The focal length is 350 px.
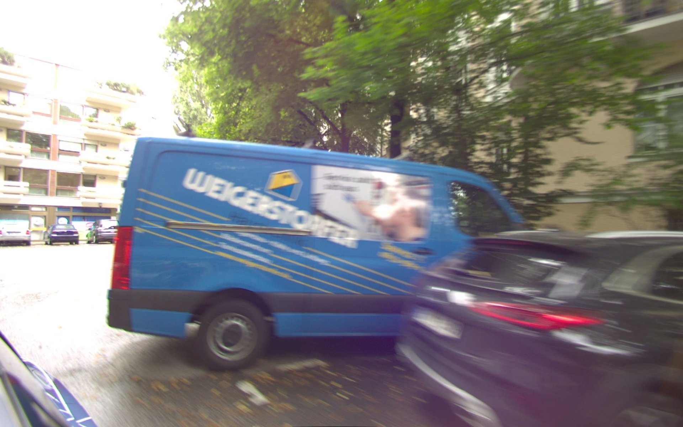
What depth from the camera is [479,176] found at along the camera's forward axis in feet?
14.0

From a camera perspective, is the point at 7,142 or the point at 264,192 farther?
the point at 7,142

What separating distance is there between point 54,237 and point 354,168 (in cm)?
2689

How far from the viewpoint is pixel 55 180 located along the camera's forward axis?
28.1 meters

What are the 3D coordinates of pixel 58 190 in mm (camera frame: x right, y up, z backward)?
(-22114, 1702, -28297)

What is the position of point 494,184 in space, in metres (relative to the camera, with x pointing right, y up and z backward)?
(1.92, 0.32, -4.28)

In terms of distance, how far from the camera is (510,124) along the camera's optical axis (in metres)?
8.65

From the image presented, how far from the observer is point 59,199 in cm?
2818

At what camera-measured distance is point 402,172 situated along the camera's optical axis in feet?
13.2

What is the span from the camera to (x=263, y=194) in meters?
3.62

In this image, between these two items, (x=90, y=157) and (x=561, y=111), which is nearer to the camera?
(x=561, y=111)

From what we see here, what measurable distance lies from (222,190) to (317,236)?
41.4 inches

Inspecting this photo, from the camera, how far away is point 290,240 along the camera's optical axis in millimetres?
3585

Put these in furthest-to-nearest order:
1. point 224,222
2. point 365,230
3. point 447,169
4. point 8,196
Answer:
point 8,196, point 447,169, point 365,230, point 224,222

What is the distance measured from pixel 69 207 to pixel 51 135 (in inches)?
221

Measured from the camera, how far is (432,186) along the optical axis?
13.4 ft

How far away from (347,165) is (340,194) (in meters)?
0.33

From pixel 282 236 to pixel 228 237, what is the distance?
20.4 inches

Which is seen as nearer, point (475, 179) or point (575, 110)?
point (475, 179)

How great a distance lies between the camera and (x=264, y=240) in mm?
3536

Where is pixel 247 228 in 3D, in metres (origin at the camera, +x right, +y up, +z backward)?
(-0.88, -0.16, -3.52)

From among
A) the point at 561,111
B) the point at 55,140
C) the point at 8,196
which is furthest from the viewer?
the point at 55,140

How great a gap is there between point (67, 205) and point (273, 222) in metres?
32.6
